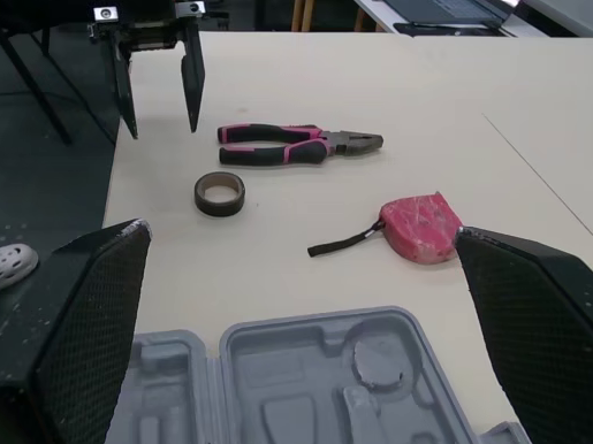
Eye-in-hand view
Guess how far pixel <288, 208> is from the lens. About 36 centimetres
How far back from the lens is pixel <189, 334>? About 25 centimetres
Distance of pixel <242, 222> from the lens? About 35 centimetres
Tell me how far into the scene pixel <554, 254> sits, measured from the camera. About 8 centimetres
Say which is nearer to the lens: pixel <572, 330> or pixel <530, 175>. Pixel <572, 330>
